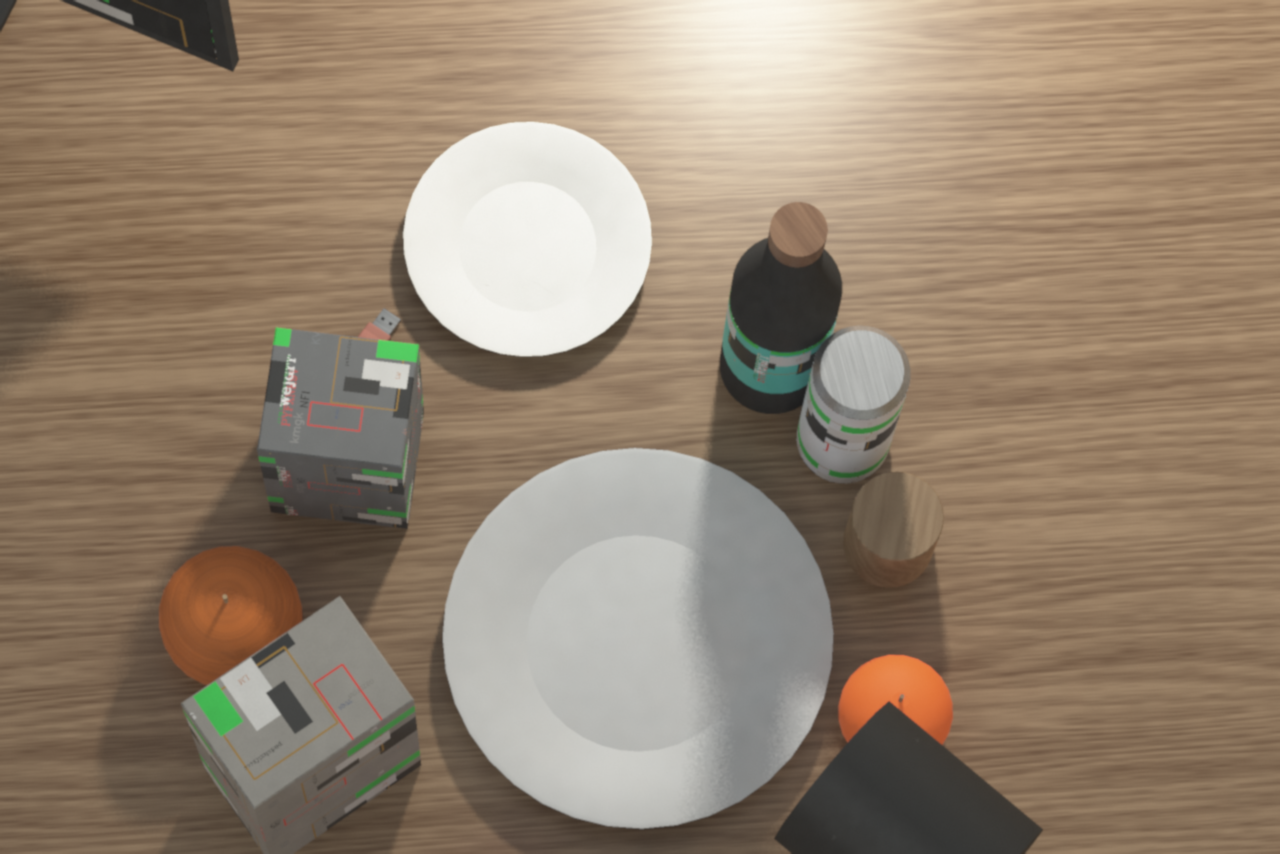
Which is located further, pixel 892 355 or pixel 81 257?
pixel 81 257

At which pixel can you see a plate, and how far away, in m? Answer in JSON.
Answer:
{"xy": [638, 638], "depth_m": 2.221}

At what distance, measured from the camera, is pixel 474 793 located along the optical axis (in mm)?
2197

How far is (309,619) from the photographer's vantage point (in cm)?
205.3

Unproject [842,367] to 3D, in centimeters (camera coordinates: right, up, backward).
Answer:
(10.9, 3.2, -213.4)

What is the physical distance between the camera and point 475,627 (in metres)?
2.209

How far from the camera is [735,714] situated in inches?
86.93

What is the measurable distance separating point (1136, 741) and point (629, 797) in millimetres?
286

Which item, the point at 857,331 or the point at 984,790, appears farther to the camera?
the point at 857,331

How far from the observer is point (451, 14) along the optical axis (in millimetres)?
2330

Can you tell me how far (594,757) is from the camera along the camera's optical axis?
2.198 metres

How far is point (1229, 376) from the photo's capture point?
7.480 ft

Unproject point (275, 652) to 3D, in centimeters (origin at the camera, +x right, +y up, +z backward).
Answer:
(-18.8, -11.6, -204.8)

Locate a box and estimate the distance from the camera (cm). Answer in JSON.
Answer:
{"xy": [305, 730], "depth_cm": 203.6}

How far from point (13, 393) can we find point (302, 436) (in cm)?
22.2

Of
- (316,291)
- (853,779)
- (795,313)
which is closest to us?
(853,779)

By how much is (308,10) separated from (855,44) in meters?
0.321

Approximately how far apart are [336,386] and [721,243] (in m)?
0.279

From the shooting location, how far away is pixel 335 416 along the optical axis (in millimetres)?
2125
